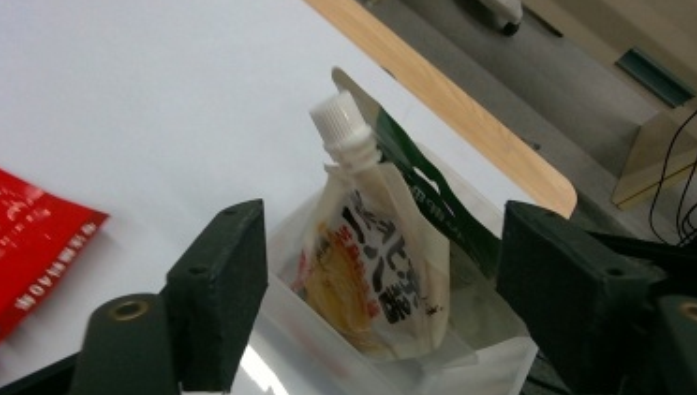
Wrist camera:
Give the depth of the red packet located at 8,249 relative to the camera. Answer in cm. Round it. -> It's roughly 22 centimetres from the lens.
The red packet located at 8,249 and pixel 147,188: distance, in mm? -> Somewhere around 82 millimetres.
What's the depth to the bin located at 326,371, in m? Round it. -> The camera is 0.25 metres from the bin located at 326,371.
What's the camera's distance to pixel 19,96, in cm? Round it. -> Roughly 28 centimetres.
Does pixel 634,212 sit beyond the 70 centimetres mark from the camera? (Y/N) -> Y.
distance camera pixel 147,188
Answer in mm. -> Pixel 147,188 sits about 277 millimetres away.
